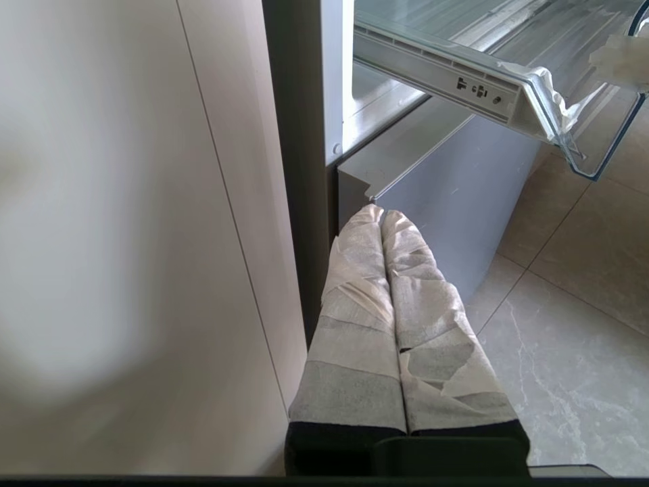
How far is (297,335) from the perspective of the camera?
639 millimetres

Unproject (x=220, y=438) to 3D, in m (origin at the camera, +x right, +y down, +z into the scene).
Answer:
(-0.138, 0.261, 0.590)

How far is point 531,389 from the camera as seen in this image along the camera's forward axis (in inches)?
44.12

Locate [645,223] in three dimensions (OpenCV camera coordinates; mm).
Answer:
(1104, -69, 1449)

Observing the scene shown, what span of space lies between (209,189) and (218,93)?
77mm

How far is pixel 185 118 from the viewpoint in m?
0.30

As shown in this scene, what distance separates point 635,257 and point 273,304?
53.17 inches

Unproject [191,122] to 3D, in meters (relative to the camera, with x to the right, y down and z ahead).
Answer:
(-0.091, -0.084, 0.307)

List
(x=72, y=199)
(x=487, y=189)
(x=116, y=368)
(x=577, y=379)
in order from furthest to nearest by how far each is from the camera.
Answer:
(x=577, y=379) → (x=487, y=189) → (x=116, y=368) → (x=72, y=199)

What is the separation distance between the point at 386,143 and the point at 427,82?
83 mm

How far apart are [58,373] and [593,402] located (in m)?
1.22

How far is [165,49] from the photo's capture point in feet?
0.87

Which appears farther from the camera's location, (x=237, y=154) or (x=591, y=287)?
(x=591, y=287)

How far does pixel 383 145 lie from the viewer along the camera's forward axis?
1.510ft

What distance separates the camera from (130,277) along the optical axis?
12.96 inches

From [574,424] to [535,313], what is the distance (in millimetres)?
313

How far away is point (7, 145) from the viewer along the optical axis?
0.22 meters

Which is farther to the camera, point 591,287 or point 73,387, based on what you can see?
point 591,287

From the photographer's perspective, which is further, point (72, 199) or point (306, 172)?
point (306, 172)

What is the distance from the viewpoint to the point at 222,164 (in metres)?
0.35

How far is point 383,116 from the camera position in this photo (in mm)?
473

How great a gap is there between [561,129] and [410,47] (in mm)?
145

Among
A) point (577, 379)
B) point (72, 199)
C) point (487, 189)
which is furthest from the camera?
point (577, 379)
